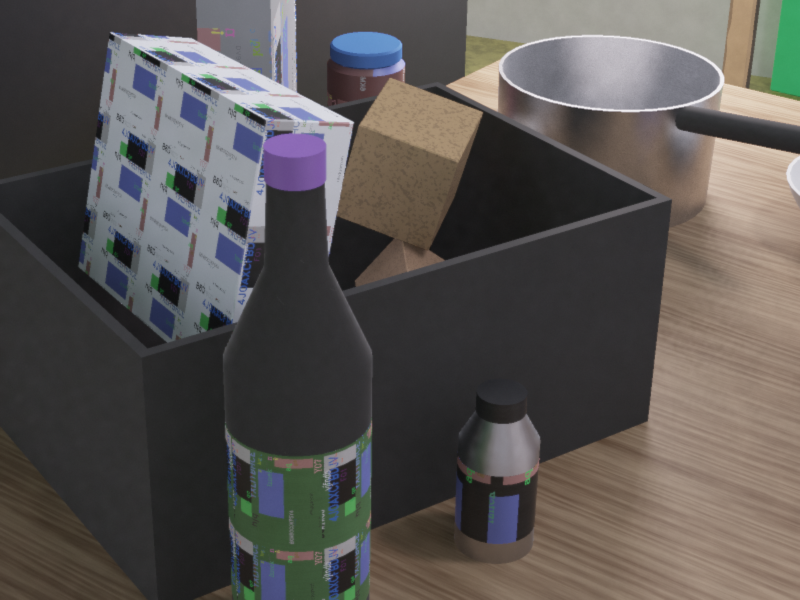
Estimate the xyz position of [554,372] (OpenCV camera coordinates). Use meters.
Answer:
(0.100, 0.047, 1.018)

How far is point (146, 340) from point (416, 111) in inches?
10.23

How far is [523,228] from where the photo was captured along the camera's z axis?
1.149 metres

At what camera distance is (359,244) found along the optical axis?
1.216 m

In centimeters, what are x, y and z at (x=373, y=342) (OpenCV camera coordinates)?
(-1.5, 2.5, 91.5)

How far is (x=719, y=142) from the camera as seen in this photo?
5.118ft

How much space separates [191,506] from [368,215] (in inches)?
10.68

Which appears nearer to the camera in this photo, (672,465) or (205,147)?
(205,147)

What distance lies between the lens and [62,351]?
0.927m

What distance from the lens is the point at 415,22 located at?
180.8cm

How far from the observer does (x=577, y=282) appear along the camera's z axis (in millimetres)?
997

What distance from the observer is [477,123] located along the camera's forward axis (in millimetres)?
1079

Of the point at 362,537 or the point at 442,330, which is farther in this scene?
the point at 442,330

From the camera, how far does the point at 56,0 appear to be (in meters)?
1.346

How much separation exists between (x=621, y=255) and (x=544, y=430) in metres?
0.127

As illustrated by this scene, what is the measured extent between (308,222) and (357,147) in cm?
30.4
